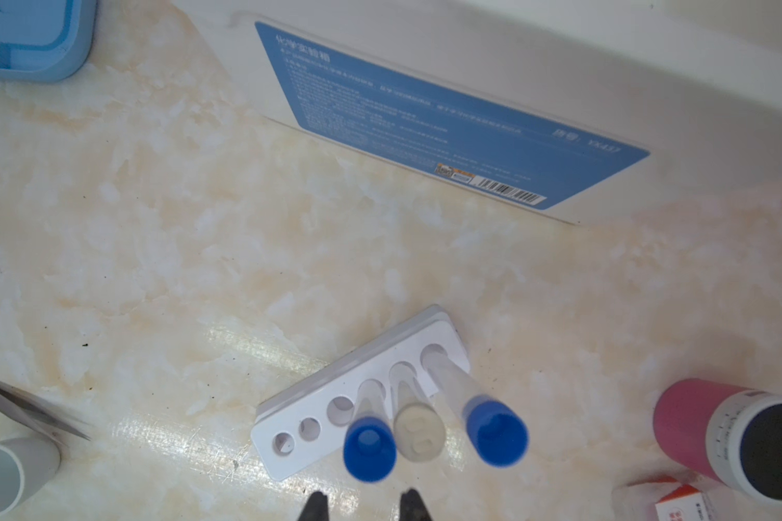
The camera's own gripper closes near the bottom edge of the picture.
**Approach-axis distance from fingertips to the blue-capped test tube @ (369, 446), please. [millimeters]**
13 millimeters

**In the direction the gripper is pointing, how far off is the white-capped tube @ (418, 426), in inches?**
0.7 inches

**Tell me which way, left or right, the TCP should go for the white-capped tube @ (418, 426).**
right

